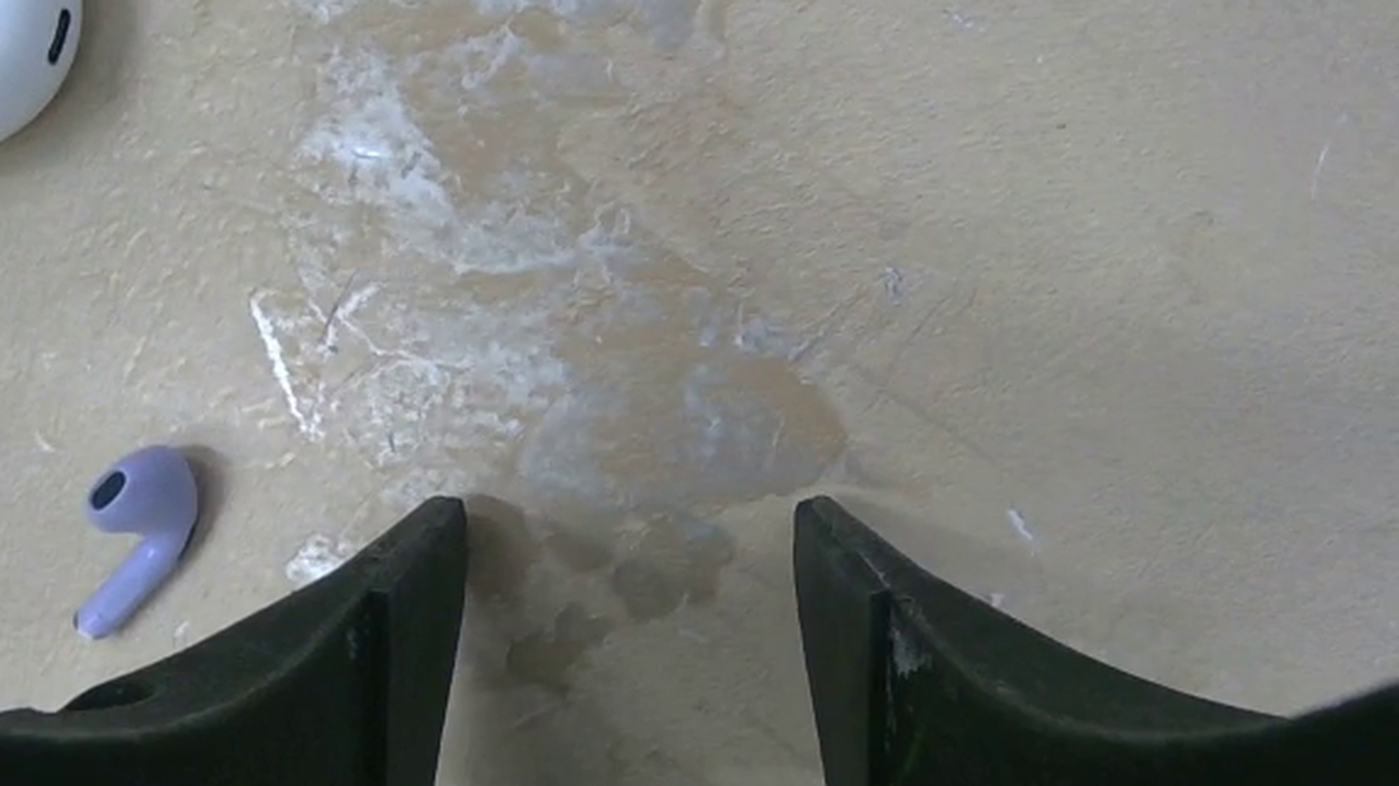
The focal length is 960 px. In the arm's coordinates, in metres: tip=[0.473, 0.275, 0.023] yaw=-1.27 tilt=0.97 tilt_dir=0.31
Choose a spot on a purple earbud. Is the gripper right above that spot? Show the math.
Purple earbud: at (147, 495)
Going straight down, the gripper lands at: (629, 517)
Gap right in the picture: about -0.071 m
Gap up in the picture: about 0.003 m
Picture right, in the arm's axes = (cos(yaw), sin(yaw)) = (cos(-1.27), sin(-1.27)) = (0.296, -0.955)
Picture up, in the arm's axes = (-sin(yaw), cos(yaw)) = (0.955, 0.296)
Move = gap right * picture right + gap up * picture up = -0.071 * (0.296, -0.955) + 0.003 * (0.955, 0.296) = (-0.018, 0.069) m
Goal = tip + move = (0.473, 0.275) + (-0.018, 0.069) = (0.455, 0.344) m
Length of the move = sqrt((-0.018)^2 + 0.069^2) = 0.071 m
Lined up (within 0.02 m)? 0.071 >= 0.02, so no
